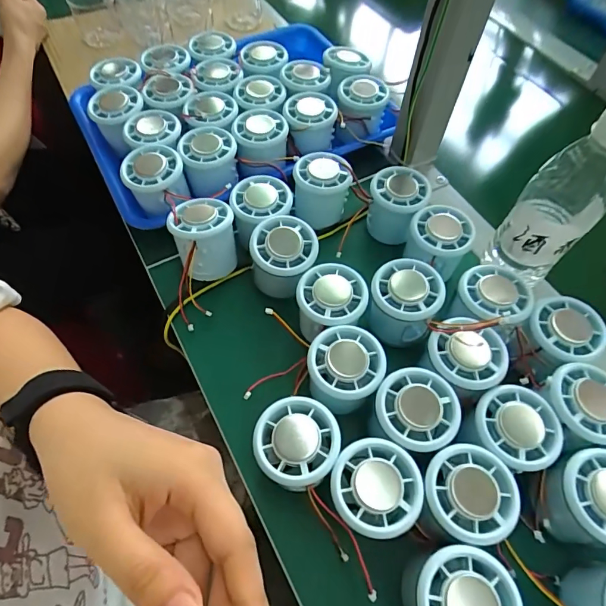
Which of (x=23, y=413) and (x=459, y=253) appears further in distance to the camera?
(x=459, y=253)

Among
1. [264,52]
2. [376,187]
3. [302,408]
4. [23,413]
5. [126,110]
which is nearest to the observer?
[23,413]

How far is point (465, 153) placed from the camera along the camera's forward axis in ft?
3.658

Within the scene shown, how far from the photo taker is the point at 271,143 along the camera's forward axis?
415mm

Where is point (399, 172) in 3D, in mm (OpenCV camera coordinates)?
(93, -125, 406)

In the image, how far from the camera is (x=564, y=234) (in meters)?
0.328

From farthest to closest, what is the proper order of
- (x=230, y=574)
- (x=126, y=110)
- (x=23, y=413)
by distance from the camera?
(x=126, y=110) → (x=23, y=413) → (x=230, y=574)

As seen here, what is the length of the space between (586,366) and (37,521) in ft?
1.289

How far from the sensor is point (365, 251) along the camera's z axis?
17.64 inches

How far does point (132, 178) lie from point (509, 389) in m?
0.365

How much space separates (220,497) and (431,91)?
371 millimetres

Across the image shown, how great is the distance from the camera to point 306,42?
21.76 inches

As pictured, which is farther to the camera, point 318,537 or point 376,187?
point 376,187

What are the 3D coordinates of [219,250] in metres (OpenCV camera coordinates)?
(-0.074, -0.046, 0.373)

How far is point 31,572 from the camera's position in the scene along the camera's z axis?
0.849 feet

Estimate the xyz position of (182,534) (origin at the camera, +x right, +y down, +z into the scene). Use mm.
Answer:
(-60, 115, 209)

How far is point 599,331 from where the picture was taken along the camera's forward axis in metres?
0.323

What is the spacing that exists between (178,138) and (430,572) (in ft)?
1.364

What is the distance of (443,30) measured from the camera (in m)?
0.326

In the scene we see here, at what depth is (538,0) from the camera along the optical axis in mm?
814

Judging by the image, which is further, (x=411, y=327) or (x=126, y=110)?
(x=126, y=110)

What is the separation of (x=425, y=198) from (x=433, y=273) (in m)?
0.090

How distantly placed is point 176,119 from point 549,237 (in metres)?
0.365
